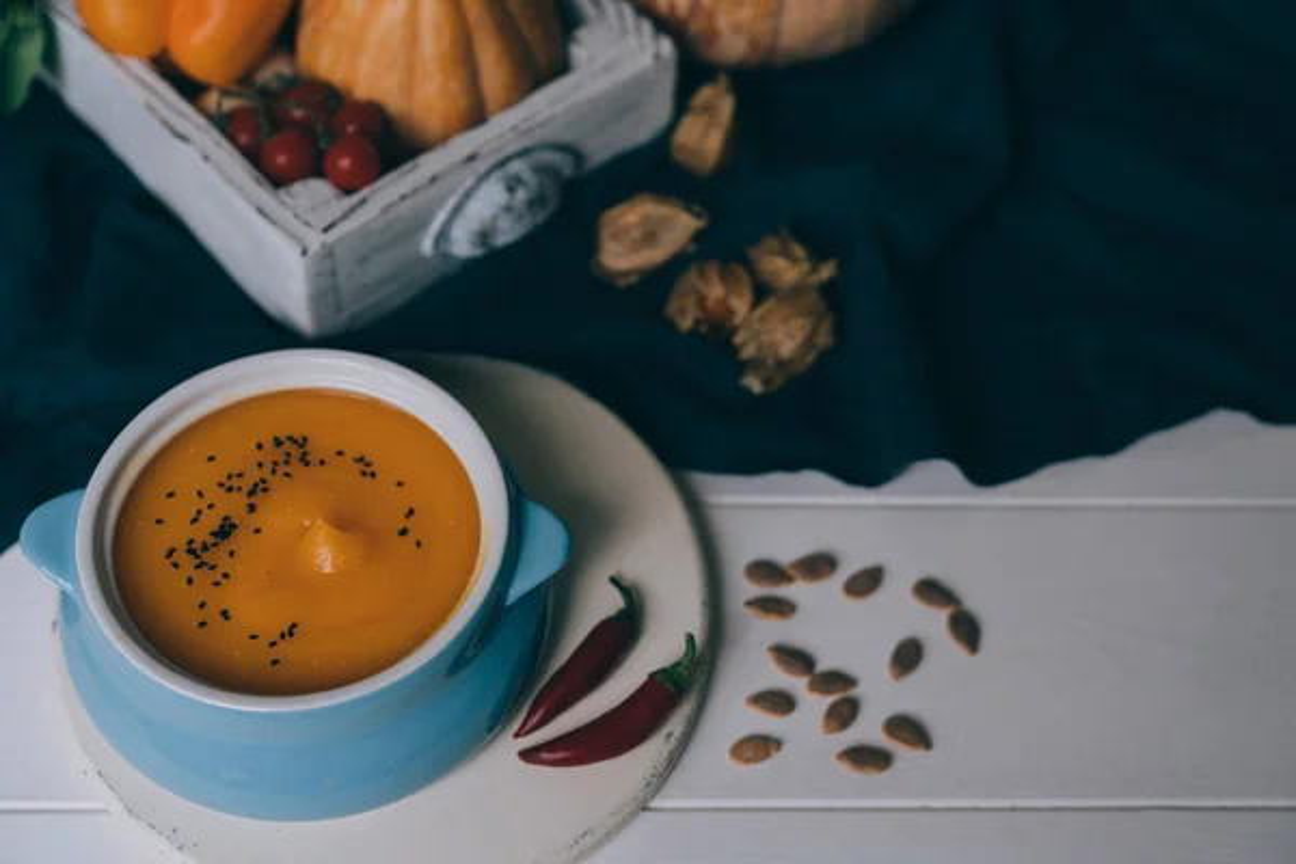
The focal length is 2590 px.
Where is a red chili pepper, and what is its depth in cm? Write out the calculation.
Location: (621, 720)
Edge pixels: (530, 763), (696, 657)
Apparent span = sqrt((696 - 530)^2 + (763 - 657)^2) = 197 px
Real span: about 6.1 cm
Distance from the camera = focal length * real span / apparent span = 2590 * 6.1 / 197 = 80.2 cm
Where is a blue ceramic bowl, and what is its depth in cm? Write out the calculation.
Location: (312, 726)
Edge pixels: (61, 631), (545, 623)
Apparent span = sqrt((545 - 61)^2 + (631 - 623)^2) = 484 px
Real span: about 14.2 cm
Distance from the camera = focal length * real span / apparent span = 2590 * 14.2 / 484 = 76.0 cm
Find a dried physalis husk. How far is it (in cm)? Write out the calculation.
Location: (644, 236)
Edge pixels: (595, 264), (696, 208)
Apparent span = sqrt((696 - 595)^2 + (264 - 208)^2) = 115 px
Real span: about 4.1 cm
Distance from the camera = focal length * real span / apparent span = 2590 * 4.1 / 115 = 92.3 cm
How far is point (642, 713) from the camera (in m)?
0.800
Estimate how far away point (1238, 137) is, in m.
0.990
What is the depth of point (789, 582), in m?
0.856
